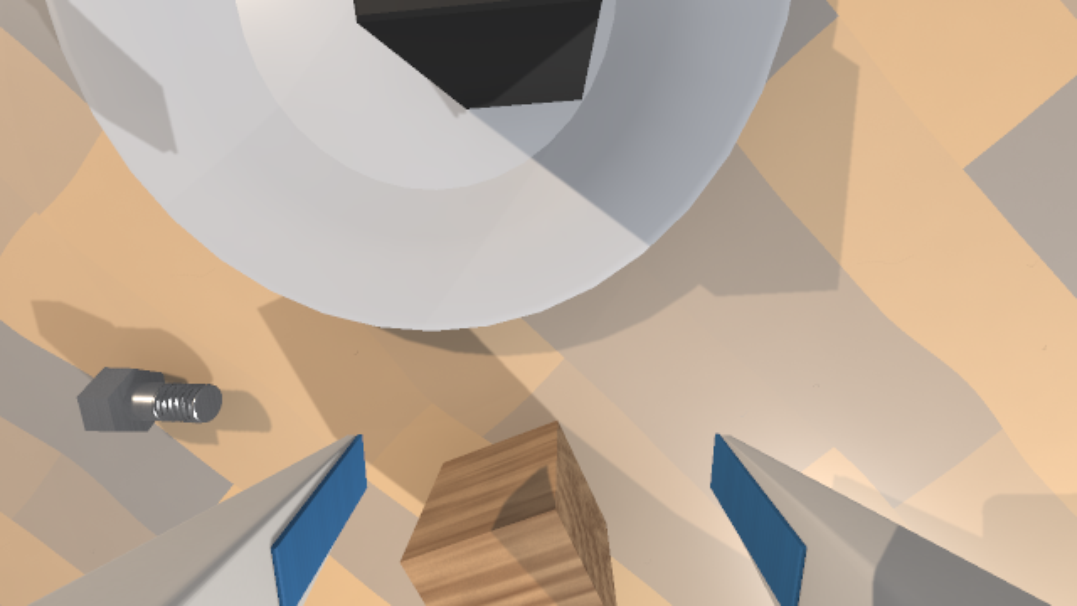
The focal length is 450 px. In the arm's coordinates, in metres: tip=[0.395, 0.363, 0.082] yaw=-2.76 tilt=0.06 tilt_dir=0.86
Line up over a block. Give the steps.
Block: pixel (512, 529)
Going straight down, the gripper lands at: (548, 355)
Offset right in the image: about -0.010 m
Offset up in the image: about -0.037 m
Image right, in the arm's axes = (cos(yaw), sin(yaw)) = (cos(-2.76), sin(-2.76)) = (-0.928, -0.372)
Image up, in the arm's axes = (-sin(yaw), cos(yaw)) = (0.372, -0.928)
Move = offset right * image right + offset up * image up = -0.010 * (-0.928, -0.372) + (-0.037) * (0.372, -0.928) = (-0.004, 0.038) m
Goal = tip + move = (0.395, 0.363) + (-0.004, 0.038) = (0.391, 0.401) m
Distance to move = sqrt((-0.004)^2 + 0.038^2) = 0.038 m
Lined up before the move (within 0.02 m)? 0.038 >= 0.02, so no
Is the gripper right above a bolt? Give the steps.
Bolt: pixel (143, 401)
Going straight down, the gripper lands at: (548, 355)
Offset right in the image: about -0.160 m
Offset up in the image: about -0.014 m
Image right, in the arm's axes = (cos(yaw), sin(yaw)) = (cos(-2.76), sin(-2.76)) = (-0.928, -0.372)
Image up, in the arm's axes = (-sin(yaw), cos(yaw)) = (0.372, -0.928)
Move = offset right * image right + offset up * image up = -0.160 * (-0.928, -0.372) + (-0.014) * (0.372, -0.928) = (0.143, 0.073) m
Goal = tip + move = (0.395, 0.363) + (0.143, 0.073) = (0.538, 0.436) m
Distance to move = sqrt(0.143^2 + 0.073^2) = 0.161 m
Lined up (within 0.02 m)? 0.161 >= 0.02, so no
